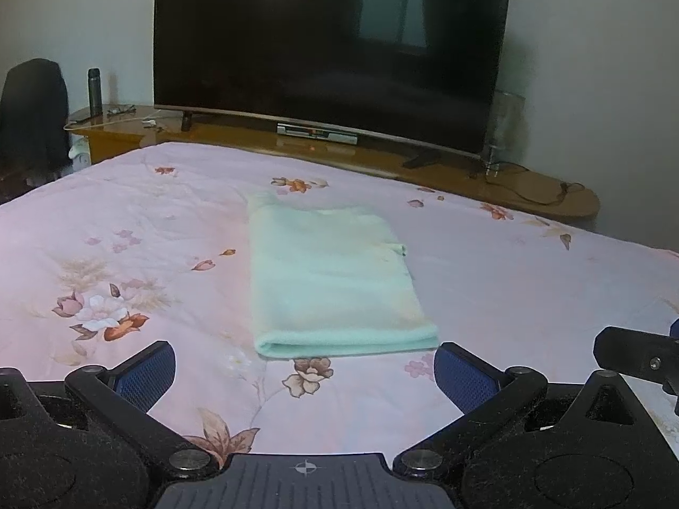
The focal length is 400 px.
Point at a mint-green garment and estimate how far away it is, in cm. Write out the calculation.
Location: (332, 282)
Opposite edges: (250, 277), (408, 270)
Size in the image = sqrt((408 - 250)^2 + (277 - 270)^2) = 158 px
Physical size: about 17.4 cm
Distance = focal length * physical size / size in the image = 400 * 17.4 / 158 = 44.1 cm
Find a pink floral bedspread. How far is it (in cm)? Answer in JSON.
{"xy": [94, 256], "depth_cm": 45.0}
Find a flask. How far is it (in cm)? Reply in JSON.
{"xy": [94, 90], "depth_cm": 151.2}
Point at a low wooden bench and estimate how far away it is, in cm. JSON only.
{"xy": [492, 186], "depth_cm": 104.9}
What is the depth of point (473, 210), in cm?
68.7
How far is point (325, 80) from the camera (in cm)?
113.7
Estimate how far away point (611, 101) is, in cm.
103.0
